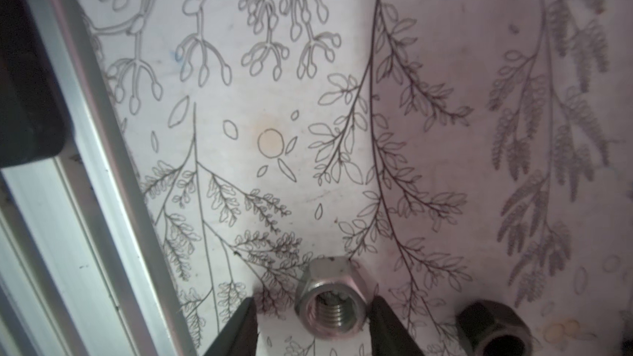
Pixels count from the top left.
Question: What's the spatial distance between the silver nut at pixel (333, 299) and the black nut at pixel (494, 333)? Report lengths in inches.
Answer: 2.2 in

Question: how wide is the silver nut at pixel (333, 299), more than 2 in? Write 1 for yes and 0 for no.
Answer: 0

